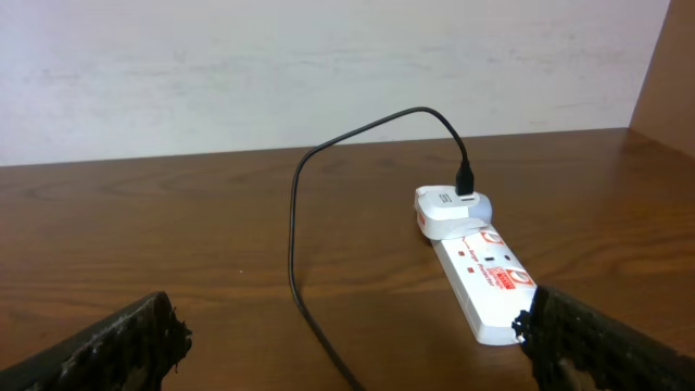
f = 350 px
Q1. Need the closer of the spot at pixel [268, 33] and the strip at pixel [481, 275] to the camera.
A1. the strip at pixel [481, 275]

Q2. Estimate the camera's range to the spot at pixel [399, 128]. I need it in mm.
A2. 622 mm

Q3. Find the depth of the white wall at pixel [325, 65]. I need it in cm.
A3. 55.8 cm

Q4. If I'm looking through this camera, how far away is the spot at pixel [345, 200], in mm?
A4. 462 mm

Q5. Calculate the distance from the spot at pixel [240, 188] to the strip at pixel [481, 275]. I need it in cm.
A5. 34.6 cm

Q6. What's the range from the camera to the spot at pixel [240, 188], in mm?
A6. 508 mm

